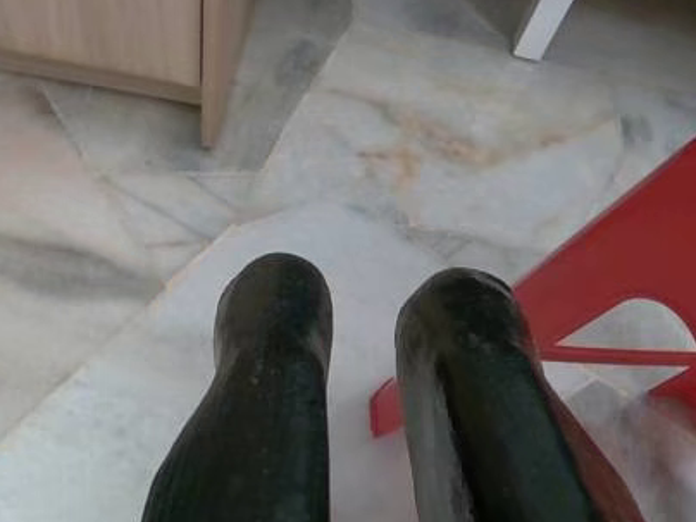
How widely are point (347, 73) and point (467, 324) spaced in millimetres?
821

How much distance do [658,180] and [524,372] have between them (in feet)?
0.87

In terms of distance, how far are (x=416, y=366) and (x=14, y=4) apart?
65.9 centimetres

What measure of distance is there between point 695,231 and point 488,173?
0.56 m

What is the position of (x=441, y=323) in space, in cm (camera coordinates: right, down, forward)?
(1.1, 0.7, 8.3)

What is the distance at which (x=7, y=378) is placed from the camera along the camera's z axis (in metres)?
0.60

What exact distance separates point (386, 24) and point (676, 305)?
2.377 feet

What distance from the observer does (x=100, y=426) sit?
0.59 meters

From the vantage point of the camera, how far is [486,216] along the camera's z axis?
2.614 feet

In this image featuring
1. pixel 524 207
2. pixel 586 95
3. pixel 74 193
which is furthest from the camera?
pixel 586 95

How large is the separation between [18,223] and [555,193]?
596mm

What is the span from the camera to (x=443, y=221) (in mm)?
781

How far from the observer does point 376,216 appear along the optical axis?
76.4cm

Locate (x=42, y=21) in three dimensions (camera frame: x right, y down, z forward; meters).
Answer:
(-0.282, -0.221, 0.631)

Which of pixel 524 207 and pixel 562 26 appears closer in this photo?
pixel 524 207

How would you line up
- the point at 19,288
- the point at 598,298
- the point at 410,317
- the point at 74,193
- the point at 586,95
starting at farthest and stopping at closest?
the point at 586,95 → the point at 74,193 → the point at 19,288 → the point at 598,298 → the point at 410,317

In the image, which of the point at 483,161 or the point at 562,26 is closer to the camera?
the point at 483,161

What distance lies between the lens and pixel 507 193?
0.82 m

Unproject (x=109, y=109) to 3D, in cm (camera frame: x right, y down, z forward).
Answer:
(-26.5, -16.8, 76.4)

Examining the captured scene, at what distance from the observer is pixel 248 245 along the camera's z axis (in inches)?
28.02

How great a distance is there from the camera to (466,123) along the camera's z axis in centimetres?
86.5

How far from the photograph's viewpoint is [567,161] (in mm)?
868

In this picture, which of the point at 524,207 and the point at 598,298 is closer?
the point at 598,298
